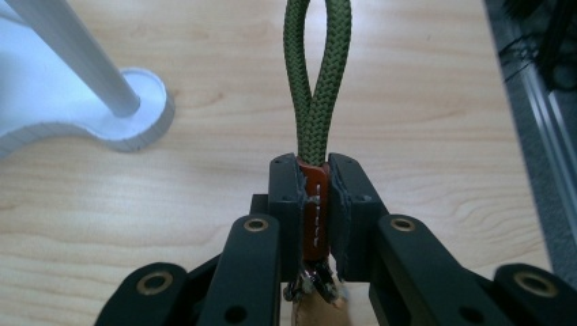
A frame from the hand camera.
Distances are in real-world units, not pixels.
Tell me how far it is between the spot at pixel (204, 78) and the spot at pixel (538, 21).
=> 144.0 cm
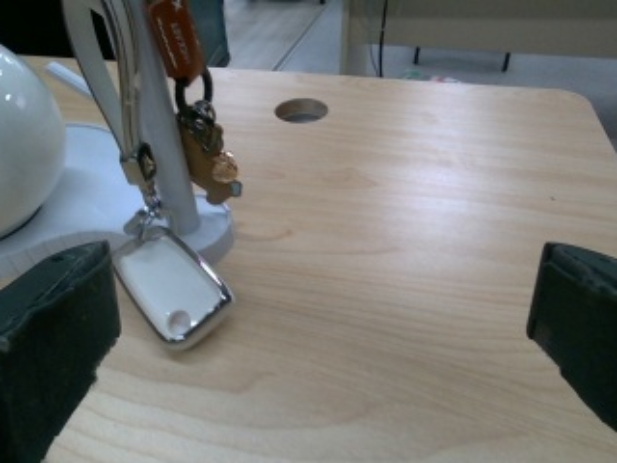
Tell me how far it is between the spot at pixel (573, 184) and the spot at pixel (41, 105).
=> 34.3 cm
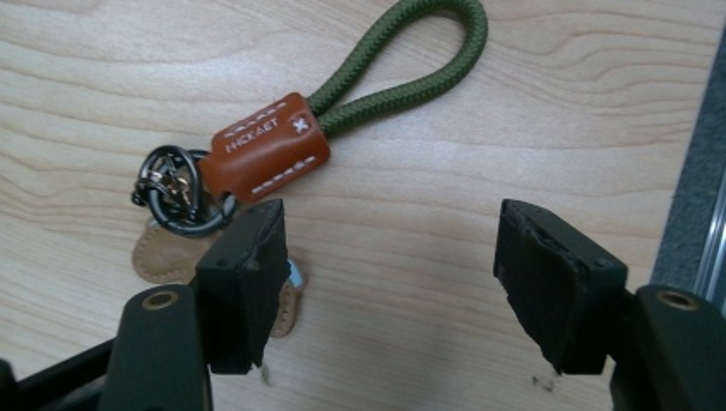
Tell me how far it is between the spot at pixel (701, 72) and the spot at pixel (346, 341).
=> 15.1 cm
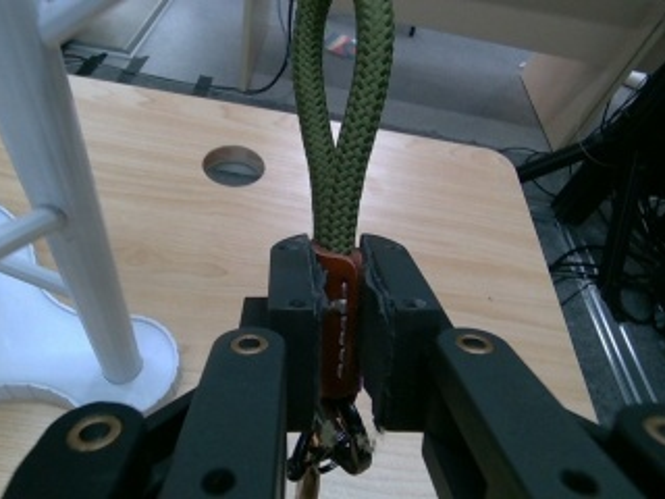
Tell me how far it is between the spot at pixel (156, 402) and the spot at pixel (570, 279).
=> 128.8 cm
